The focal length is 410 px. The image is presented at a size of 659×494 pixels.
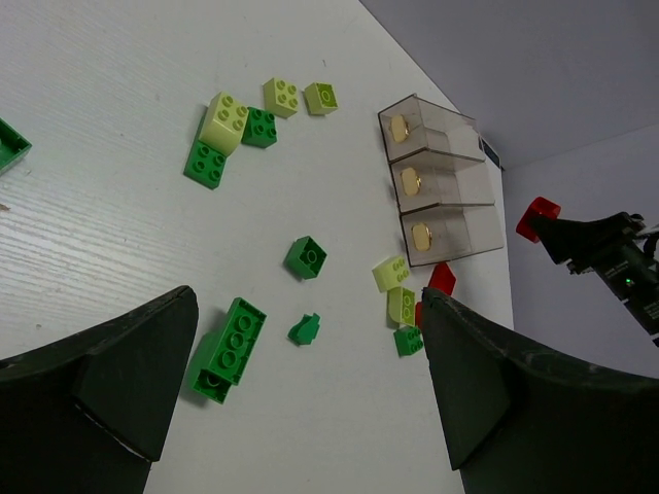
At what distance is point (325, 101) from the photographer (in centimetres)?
48.3

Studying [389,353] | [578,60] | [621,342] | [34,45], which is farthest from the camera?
[621,342]

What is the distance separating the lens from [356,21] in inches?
23.94

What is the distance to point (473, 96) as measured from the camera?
0.792 m

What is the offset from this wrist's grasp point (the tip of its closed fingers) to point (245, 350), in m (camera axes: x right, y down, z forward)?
(-0.058, 0.066, 0.188)

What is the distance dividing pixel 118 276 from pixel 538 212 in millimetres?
549

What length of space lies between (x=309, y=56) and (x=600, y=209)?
27.71 inches

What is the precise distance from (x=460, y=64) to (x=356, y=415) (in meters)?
0.624

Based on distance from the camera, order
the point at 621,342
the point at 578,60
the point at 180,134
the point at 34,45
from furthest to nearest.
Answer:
the point at 621,342 → the point at 578,60 → the point at 180,134 → the point at 34,45

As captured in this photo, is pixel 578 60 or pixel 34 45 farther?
pixel 578 60

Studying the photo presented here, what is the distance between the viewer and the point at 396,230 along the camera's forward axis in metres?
0.581

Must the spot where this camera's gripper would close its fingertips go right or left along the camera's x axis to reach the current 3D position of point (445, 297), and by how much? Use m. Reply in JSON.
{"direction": "right", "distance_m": 0.045}

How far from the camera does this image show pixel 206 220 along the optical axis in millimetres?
363

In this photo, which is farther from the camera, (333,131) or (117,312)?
(333,131)

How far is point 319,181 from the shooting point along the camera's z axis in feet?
1.579

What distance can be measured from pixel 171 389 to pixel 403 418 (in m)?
0.449

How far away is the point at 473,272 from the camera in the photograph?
737mm

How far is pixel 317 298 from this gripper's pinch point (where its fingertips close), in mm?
296

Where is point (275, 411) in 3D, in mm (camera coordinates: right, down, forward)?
(-43, 150, 378)

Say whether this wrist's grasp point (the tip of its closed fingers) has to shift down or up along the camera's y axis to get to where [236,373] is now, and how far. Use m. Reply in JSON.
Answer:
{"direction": "down", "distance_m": 0.082}

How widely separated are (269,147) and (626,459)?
0.415 metres

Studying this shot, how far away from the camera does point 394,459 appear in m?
0.487

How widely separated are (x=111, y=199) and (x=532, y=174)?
94.8 centimetres

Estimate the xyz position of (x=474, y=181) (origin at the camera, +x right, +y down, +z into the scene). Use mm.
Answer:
(279, -127, 737)

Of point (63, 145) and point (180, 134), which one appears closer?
point (63, 145)

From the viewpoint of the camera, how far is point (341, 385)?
0.446 meters

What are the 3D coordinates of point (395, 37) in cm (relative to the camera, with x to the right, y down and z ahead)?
(12.6, -36.3, 68.2)
